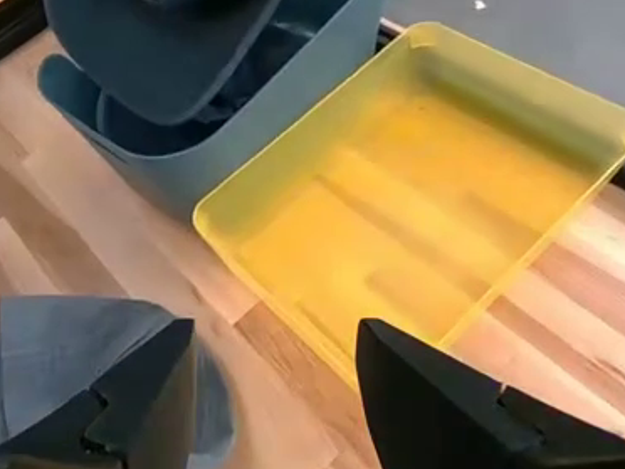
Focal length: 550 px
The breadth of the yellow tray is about 0.254 m.
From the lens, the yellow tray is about 0.430 m away.
